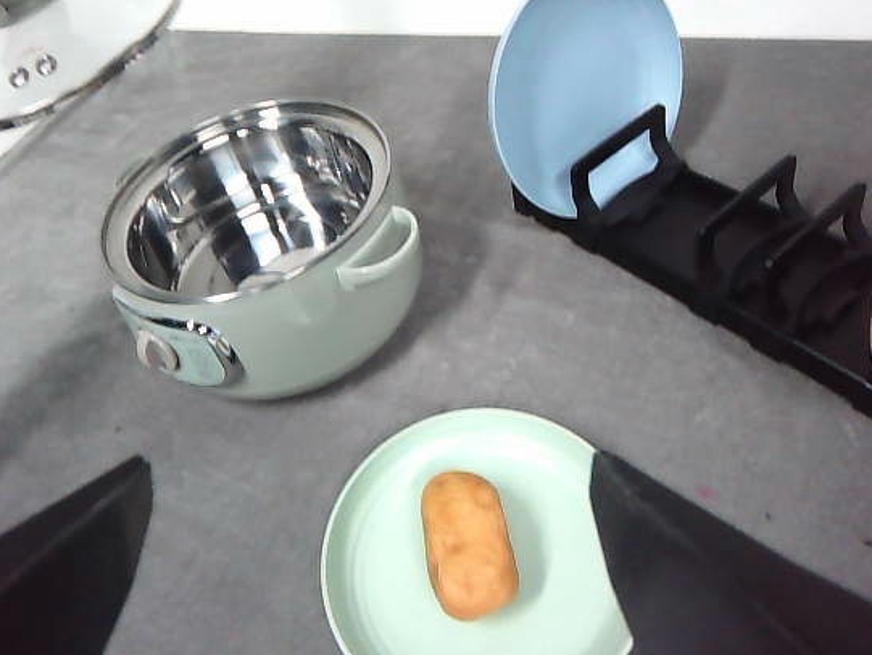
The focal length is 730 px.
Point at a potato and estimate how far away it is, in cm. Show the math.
Location: (468, 544)
Edges: (451, 471), (483, 616)
Apparent size = sqrt((483 - 451)^2 + (616 - 471)^2) = 148 px
Actual size ≈ 8.6 cm
Distance = focal length * actual size / apparent size = 730 * 8.6 / 148 = 42.4 cm
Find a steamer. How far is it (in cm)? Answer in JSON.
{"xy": [260, 239], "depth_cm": 66.3}
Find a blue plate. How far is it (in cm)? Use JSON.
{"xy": [584, 71], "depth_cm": 61.6}
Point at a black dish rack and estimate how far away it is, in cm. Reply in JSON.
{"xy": [745, 265], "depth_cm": 54.5}
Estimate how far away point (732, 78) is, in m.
0.735
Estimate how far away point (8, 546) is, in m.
0.092
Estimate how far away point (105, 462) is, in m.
0.598
